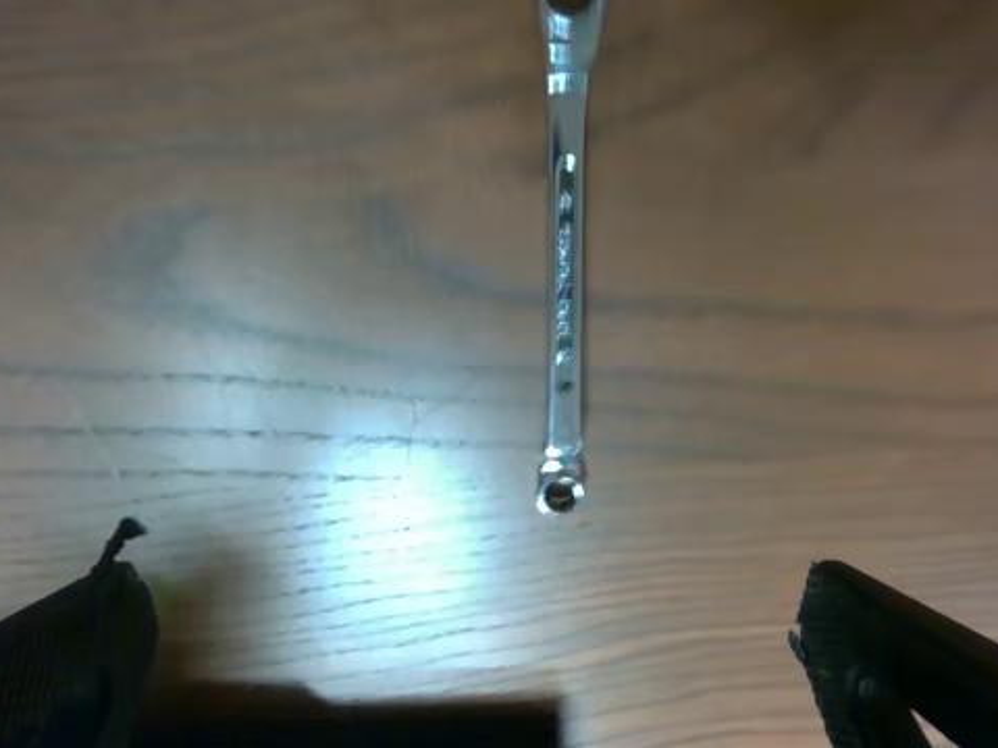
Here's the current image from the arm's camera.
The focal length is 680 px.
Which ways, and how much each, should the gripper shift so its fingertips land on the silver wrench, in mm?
27 right / 73 up / 128 forward
